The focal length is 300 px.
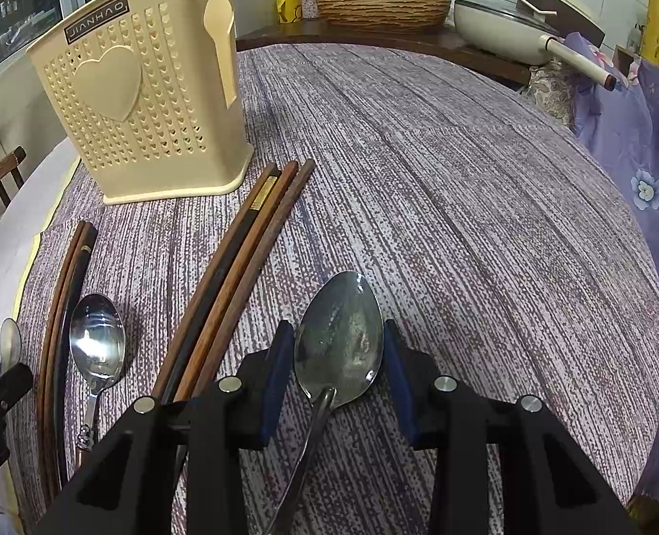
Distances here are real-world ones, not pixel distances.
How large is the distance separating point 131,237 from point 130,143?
64 mm

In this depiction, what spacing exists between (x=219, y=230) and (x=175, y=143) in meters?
0.064

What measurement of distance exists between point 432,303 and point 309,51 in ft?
1.598

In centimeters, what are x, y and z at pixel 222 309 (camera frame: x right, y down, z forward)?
(-5.1, 2.0, 13.4)

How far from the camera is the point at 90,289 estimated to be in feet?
0.473

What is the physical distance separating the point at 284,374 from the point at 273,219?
3.75 inches

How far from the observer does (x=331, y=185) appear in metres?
0.187

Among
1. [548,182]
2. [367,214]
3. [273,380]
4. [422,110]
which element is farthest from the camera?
[422,110]

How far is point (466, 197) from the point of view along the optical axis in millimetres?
179

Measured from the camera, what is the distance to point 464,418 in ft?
0.196

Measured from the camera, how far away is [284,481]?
0.092 meters

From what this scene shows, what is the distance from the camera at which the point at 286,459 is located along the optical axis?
0.320ft

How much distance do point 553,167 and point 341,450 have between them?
0.932ft

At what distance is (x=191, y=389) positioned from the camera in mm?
112

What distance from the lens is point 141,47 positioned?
9.7 cm

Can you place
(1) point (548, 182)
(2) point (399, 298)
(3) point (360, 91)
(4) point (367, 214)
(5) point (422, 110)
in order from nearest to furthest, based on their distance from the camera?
(2) point (399, 298)
(4) point (367, 214)
(1) point (548, 182)
(5) point (422, 110)
(3) point (360, 91)

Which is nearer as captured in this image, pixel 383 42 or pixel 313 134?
pixel 313 134

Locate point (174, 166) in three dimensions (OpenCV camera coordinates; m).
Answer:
(-0.103, -0.066, 0.168)

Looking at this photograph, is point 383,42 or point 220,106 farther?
point 383,42

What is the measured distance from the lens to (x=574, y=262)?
145 millimetres

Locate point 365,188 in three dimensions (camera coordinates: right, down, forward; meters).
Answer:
(0.023, -0.050, 0.185)

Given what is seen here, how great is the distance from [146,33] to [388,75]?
0.317 meters

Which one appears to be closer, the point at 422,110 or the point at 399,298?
the point at 399,298
